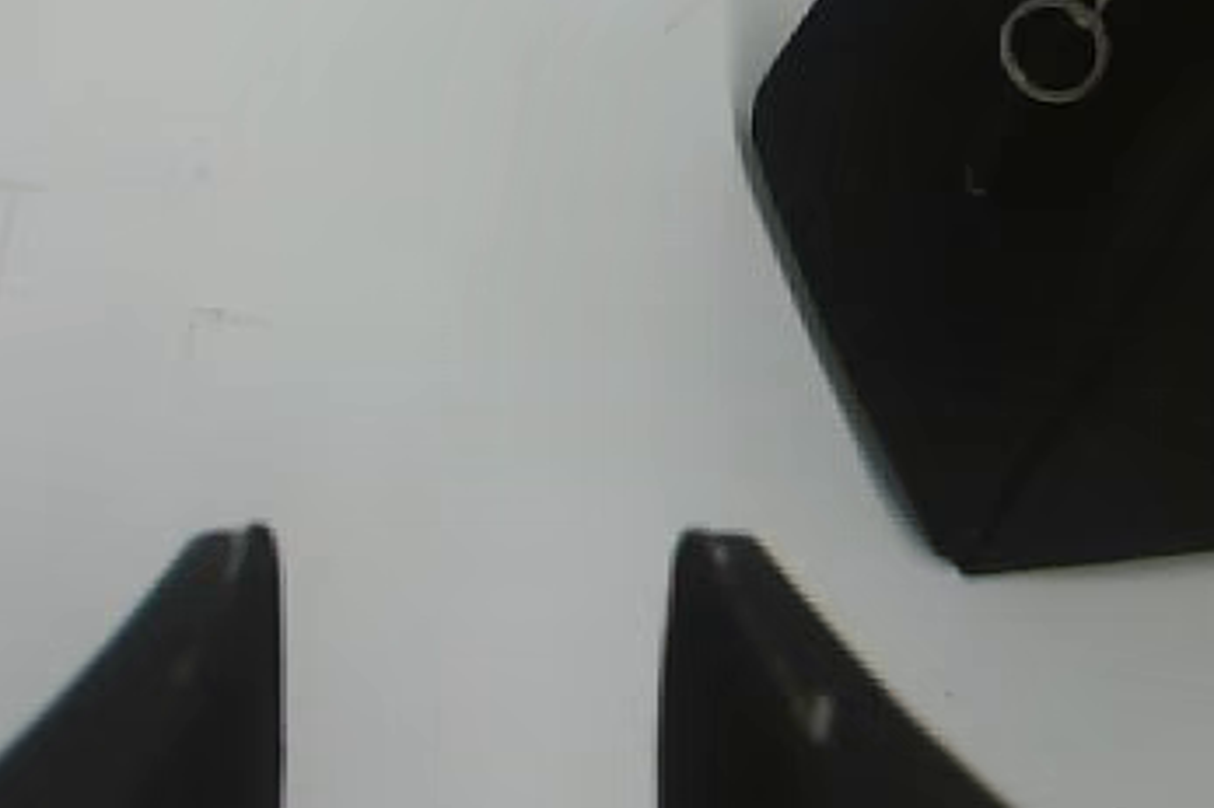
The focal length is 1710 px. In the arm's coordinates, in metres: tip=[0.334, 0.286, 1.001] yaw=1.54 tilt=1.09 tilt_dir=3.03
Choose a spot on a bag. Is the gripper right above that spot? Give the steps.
Bag: pixel (1177, 288)
Spot straight below the gripper: below the image
Gap right in the image: about 0.179 m
Gap up in the image: about 0.179 m
Image right, in the arm's axes = (cos(yaw), sin(yaw)) = (cos(1.54), sin(1.54)) = (0.031, 1.000)
Image up, in the arm's axes = (-sin(yaw), cos(yaw)) = (-1.000, 0.031)
Move = gap right * image right + gap up * image up = 0.179 * (0.031, 1.000) + 0.179 * (-1.000, 0.031) = (-0.173, 0.185) m
New position = tip + move = (0.334, 0.286) + (-0.173, 0.185) = (0.161, 0.471) m
Distance to move = sqrt((-0.173)^2 + 0.185^2) = 0.253 m
Lined up (within 0.02 m)? 0.253 >= 0.02, so no
